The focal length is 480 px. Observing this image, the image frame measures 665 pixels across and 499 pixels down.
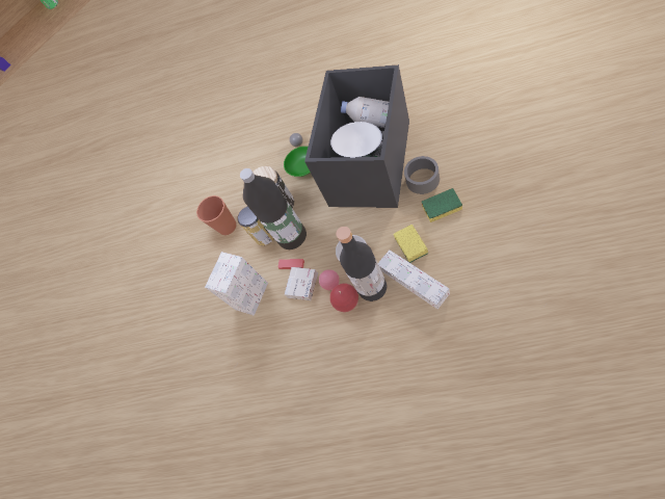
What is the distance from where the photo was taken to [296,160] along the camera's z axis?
4.841ft

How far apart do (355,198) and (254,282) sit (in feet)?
1.162

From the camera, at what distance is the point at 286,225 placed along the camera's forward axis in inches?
48.90

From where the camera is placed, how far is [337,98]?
4.512ft

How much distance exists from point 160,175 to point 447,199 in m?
0.959

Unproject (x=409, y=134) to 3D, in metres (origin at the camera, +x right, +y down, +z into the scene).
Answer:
(0.228, -0.338, 1.410)

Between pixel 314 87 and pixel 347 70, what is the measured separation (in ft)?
1.108

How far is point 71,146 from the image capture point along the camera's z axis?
1.813 meters

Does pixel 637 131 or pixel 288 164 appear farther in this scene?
pixel 288 164

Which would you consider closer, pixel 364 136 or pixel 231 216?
pixel 364 136

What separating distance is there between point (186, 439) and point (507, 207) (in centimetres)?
99.4

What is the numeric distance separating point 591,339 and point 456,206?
0.438 m

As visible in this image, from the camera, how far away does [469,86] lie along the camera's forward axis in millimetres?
1429

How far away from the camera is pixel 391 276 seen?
1211 mm

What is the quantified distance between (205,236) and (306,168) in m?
0.367

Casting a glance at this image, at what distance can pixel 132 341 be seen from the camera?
4.443ft

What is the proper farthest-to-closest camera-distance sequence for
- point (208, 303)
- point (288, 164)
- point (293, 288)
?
1. point (288, 164)
2. point (208, 303)
3. point (293, 288)

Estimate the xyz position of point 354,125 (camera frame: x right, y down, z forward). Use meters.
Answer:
(0.060, -0.334, 1.289)

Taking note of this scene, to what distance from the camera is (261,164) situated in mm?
1515

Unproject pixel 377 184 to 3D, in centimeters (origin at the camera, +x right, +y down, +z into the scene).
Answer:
(11.5, -16.6, 122.3)

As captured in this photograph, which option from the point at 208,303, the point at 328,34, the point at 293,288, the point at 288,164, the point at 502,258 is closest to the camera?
the point at 502,258

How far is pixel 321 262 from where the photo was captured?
51.26 inches

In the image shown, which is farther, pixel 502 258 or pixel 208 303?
pixel 208 303
